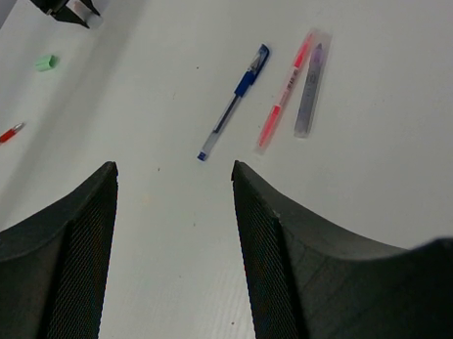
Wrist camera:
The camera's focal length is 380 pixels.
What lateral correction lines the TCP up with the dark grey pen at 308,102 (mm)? Roughly 132 mm right.
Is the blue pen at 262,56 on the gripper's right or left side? Right, that's it.
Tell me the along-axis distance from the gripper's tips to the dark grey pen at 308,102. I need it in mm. Something like 177 mm.
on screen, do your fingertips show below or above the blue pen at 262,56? The fingertips appear below the blue pen at 262,56 in the image.
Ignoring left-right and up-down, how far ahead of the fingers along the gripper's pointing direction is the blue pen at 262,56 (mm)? The blue pen at 262,56 is 253 mm ahead.
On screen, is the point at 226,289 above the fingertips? No.
